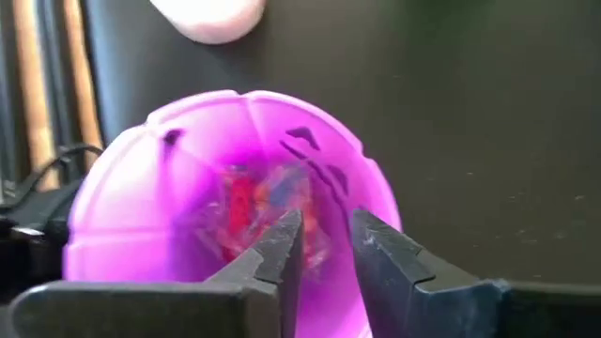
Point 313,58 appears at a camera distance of 32.2 cm.
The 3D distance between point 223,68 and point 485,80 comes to 27.6 cm.
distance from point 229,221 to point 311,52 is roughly 19.4 cm
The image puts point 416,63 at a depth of 32.2 cm.
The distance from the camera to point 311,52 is 32.3 cm.
